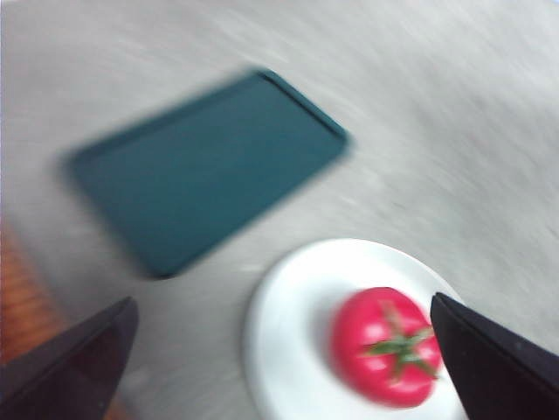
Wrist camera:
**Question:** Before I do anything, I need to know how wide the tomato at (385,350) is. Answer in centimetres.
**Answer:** ~7.6 centimetres

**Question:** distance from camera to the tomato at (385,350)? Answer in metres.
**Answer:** ~0.260 metres

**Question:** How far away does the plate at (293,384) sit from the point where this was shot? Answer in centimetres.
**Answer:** ~29.4 centimetres

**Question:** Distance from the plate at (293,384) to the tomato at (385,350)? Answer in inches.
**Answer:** ~3.1 inches

